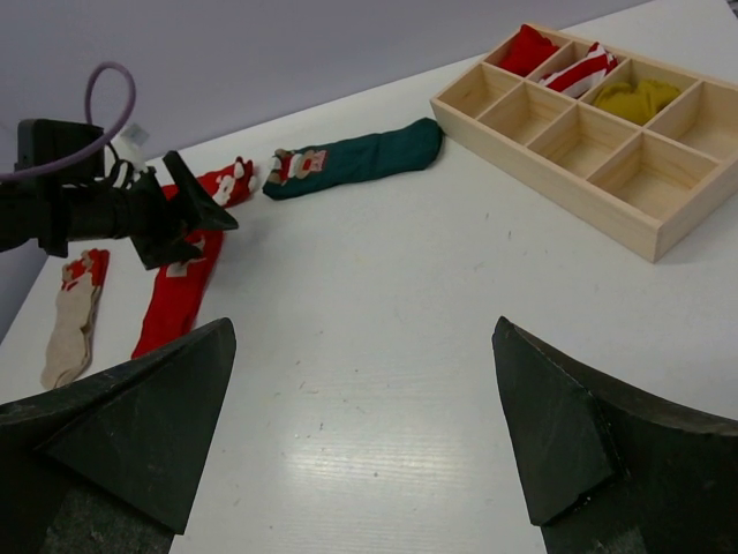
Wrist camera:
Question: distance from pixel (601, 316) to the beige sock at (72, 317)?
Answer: The distance of pixel (601, 316) from the beige sock at (72, 317) is about 28.3 in.

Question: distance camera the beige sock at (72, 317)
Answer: The distance between the camera and the beige sock at (72, 317) comes out to 26.8 in.

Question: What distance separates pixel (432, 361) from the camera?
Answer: The distance between the camera and pixel (432, 361) comes out to 17.0 in.

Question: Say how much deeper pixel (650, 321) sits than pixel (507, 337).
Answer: Along the depth axis, pixel (650, 321) lies beyond pixel (507, 337) by 9.5 in.

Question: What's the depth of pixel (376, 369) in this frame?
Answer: Along the camera's viewing axis, pixel (376, 369) is 17.8 in out.

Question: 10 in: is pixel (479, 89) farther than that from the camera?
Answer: yes

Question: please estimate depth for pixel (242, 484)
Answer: Pixel (242, 484) lies at roughly 17.5 in from the camera.

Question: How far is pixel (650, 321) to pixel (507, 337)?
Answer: The real-world distance between pixel (650, 321) and pixel (507, 337) is approximately 12.1 in.

